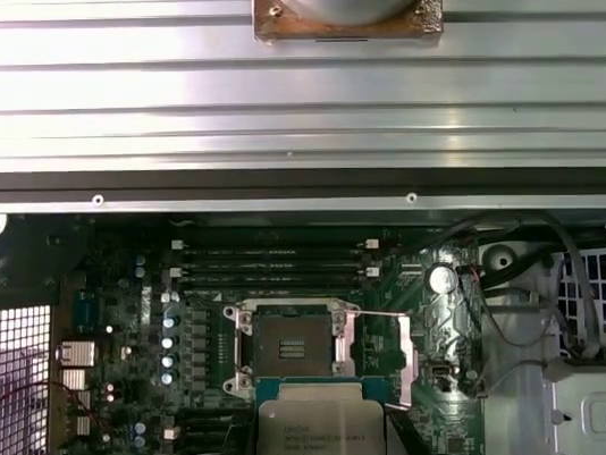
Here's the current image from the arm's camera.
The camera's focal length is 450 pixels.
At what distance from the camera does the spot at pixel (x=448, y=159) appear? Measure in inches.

14.8in

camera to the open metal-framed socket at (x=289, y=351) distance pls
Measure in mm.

332mm

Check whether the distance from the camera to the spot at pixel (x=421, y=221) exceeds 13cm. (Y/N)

Y

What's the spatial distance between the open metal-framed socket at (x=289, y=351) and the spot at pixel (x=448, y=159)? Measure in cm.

20.3cm

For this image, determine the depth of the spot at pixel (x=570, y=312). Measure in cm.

32.6cm

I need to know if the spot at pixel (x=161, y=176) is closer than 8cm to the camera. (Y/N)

N

